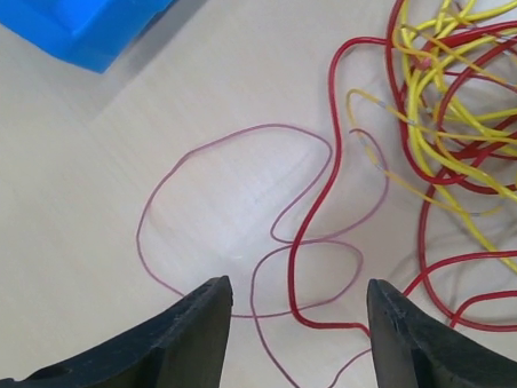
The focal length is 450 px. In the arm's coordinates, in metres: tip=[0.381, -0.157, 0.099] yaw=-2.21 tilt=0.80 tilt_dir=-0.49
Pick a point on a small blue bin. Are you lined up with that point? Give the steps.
Small blue bin: pixel (85, 16)
Where the gripper would land if it went straight down: (329, 253)
Gap right in the picture ≈ -0.089 m
Gap up in the picture ≈ 0.101 m
Picture right, in the arm's axes = (cos(yaw), sin(yaw)) = (cos(-2.21), sin(-2.21)) = (-0.597, -0.803)
Picture up, in the arm's axes = (-sin(yaw), cos(yaw)) = (0.803, -0.597)
Move = gap right × picture right + gap up × picture up = -0.089 × (-0.597, -0.803) + 0.101 × (0.803, -0.597) = (0.134, 0.011) m
Target = tip + move = (0.381, -0.157) + (0.134, 0.011) = (0.515, -0.146) m
Length of the move = √(0.134² + 0.011²) = 0.134 m
Lined up (within 0.02 m)? 0.134 ≥ 0.02, so no
